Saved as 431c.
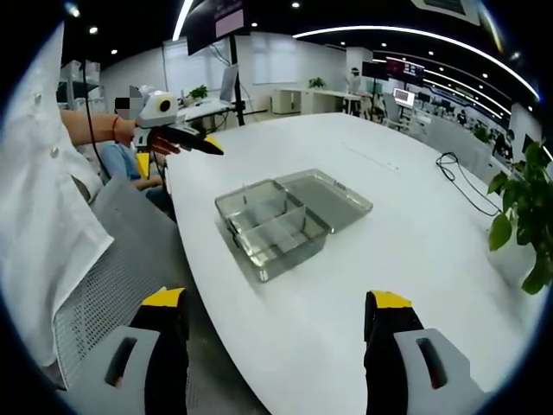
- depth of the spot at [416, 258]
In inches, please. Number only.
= 9.3
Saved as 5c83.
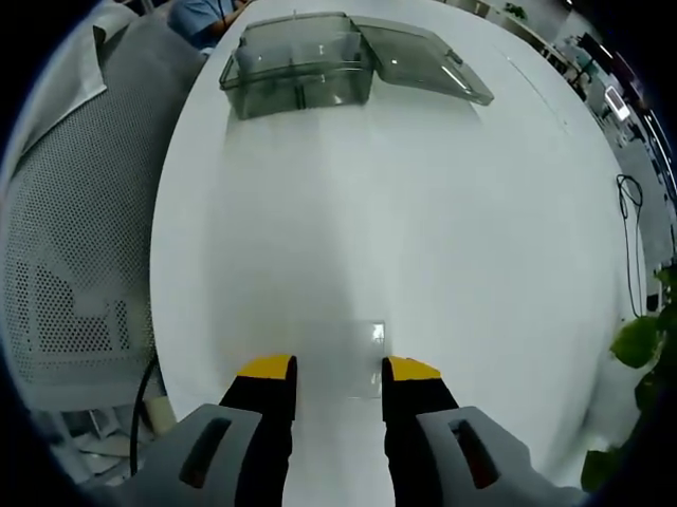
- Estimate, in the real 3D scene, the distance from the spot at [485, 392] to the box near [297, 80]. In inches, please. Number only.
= 10.2
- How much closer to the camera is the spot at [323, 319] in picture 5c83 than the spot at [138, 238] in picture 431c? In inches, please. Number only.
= 3.0
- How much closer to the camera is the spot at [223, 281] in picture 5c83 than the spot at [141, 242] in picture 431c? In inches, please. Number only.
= 2.9
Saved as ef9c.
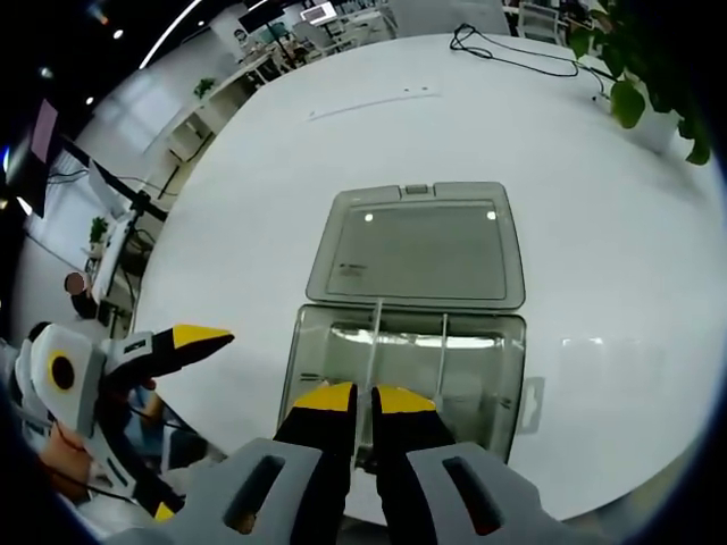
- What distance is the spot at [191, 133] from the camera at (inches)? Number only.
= 114.9
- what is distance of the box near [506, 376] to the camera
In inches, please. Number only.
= 5.3
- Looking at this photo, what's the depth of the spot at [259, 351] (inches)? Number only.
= 9.2
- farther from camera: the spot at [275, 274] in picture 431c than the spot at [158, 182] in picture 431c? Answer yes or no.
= No
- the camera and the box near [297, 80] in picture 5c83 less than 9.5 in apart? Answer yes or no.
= Yes
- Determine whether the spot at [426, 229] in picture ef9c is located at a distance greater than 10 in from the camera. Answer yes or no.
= No
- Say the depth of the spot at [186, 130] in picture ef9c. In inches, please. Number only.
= 110.1
